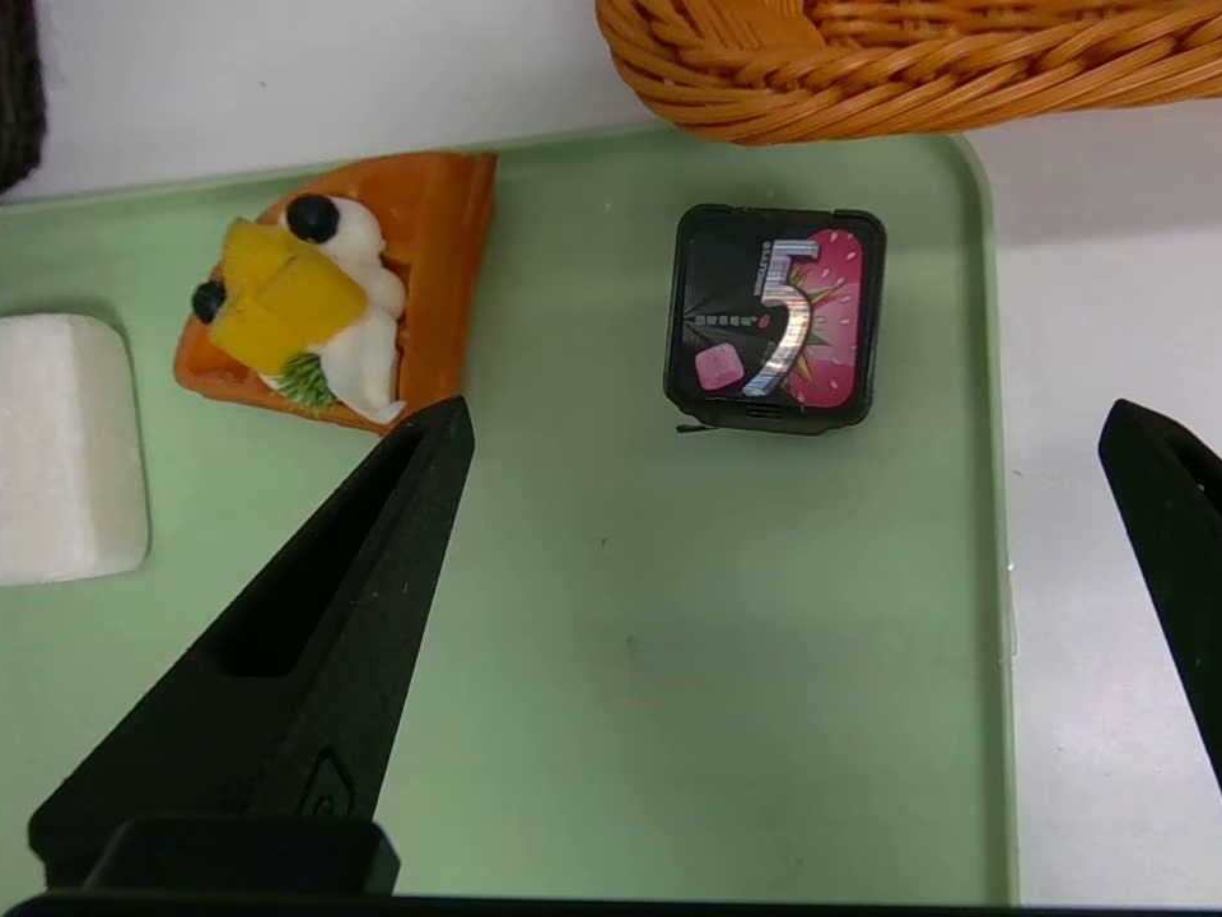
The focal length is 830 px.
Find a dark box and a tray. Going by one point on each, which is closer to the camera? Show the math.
Dark box: at (775, 320), depth ≈ 16.3 cm
Tray: at (654, 637), depth ≈ 25.7 cm
Compare the depths: 16.3 < 25.7
Answer: dark box
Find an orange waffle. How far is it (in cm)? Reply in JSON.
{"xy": [323, 299], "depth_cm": 21.3}
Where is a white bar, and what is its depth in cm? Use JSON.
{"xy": [24, 447], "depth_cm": 26.4}
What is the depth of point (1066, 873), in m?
0.23
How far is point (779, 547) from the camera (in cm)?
25.1
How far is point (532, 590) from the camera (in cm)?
26.5
